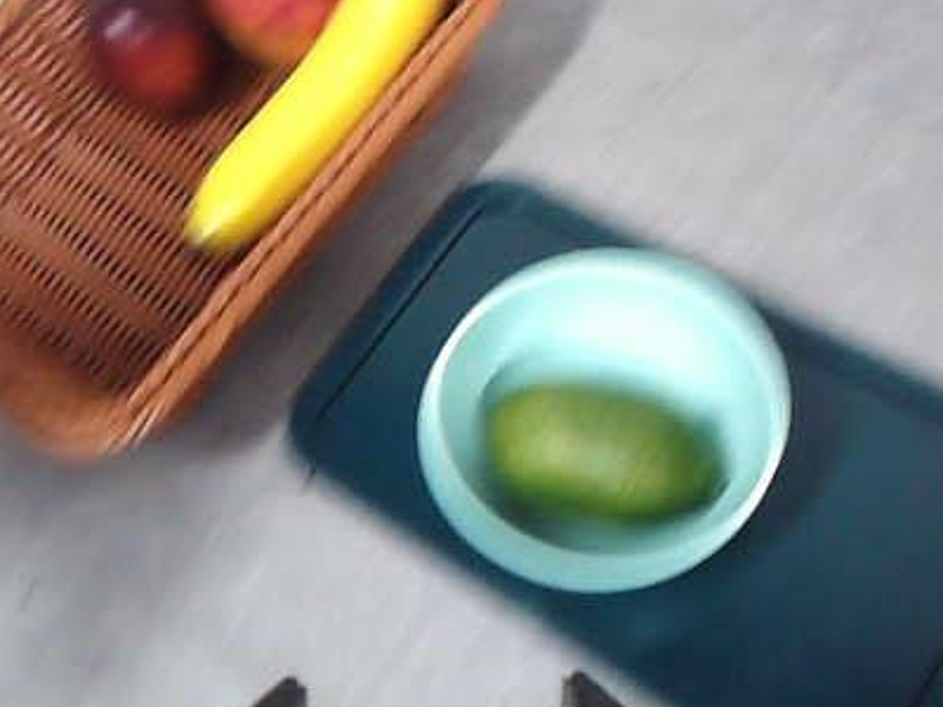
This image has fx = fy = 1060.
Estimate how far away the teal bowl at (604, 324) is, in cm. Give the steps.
Actual span: about 11.9 cm
Opposite edges: (450, 342), (759, 497)
Apparent span = sqrt((759 - 450)^2 + (497 - 342)^2) = 346 px
Depth = focal length * actual span / apparent span = 1060 * 11.9 / 346 = 36.5 cm
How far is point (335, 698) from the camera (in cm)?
39.7
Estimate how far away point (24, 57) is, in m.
0.471
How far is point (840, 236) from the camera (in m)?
0.433
